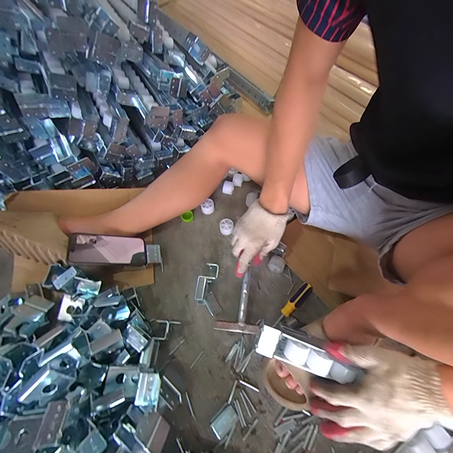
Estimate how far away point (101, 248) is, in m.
0.485
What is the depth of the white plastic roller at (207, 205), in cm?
60.6
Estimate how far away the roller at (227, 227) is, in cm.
57.8
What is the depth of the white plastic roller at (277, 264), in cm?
52.5
